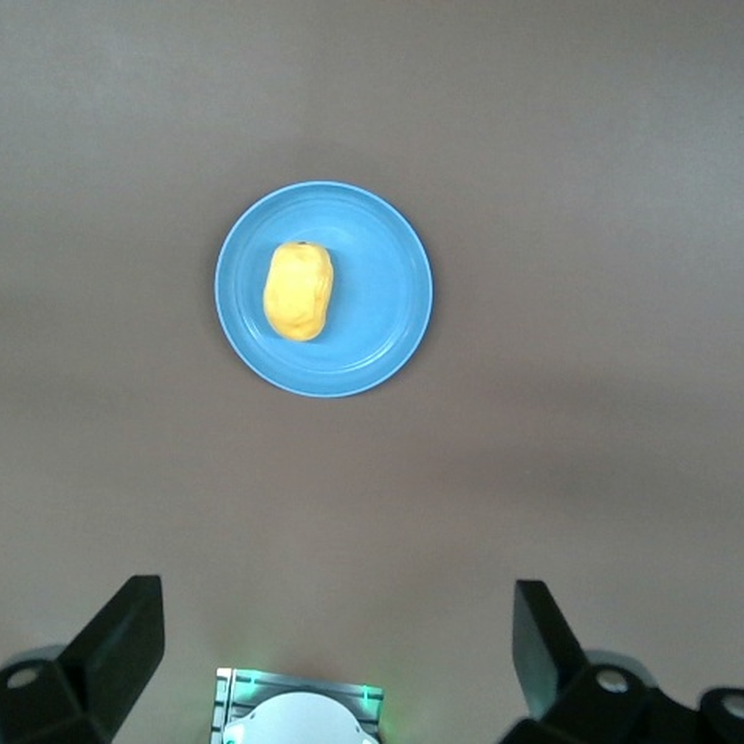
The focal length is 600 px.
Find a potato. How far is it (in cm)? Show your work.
Position in the image: (299, 292)
Edges: (288, 338), (307, 242)
Size in the image = √((307 - 288)² + (338 - 242)²) = 98 px
Physical size ≈ 8.6 cm
Depth = focal length · physical size / size in the image = 600 · 8.6 / 98 = 52.7 cm
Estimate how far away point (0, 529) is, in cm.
63.5
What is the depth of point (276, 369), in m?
0.578
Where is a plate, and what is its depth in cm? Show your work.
Position in the image: (383, 295)
Edges: (214, 289), (433, 289)
Size in the image = 433 - 214 = 219 px
Physical size ≈ 20.0 cm
Depth = focal length · physical size / size in the image = 600 · 20.0 / 219 = 54.8 cm
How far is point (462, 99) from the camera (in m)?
0.525
